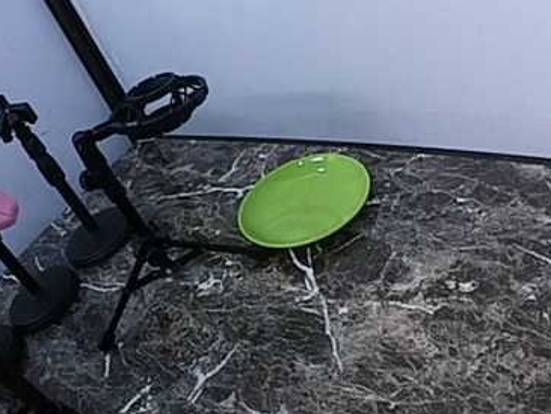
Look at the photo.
Input: If you measured straight from pixel (x=52, y=26) to pixel (x=83, y=100) with a ruler, what would you get? Tell me briefly.
Output: Somewhere around 14.8 centimeters.
Input: Camera distance of pixel (x=153, y=105)? Tell me briefly.
Output: Depth: 50.0 centimeters.
Input: Let me know the depth of pixel (x=366, y=405). Answer in a sentence.
Output: It's roughly 36.4 centimeters from the lens.
